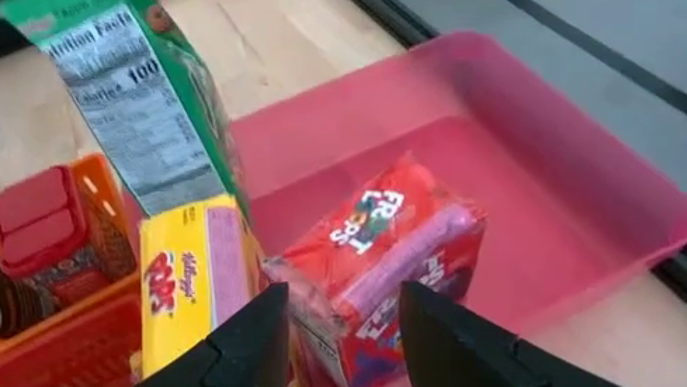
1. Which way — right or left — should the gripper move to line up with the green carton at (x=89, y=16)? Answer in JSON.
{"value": "left"}
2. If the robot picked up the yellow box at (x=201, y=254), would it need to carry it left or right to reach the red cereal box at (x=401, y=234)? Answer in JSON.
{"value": "right"}
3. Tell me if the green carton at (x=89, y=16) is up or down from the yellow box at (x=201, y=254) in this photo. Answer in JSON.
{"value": "up"}
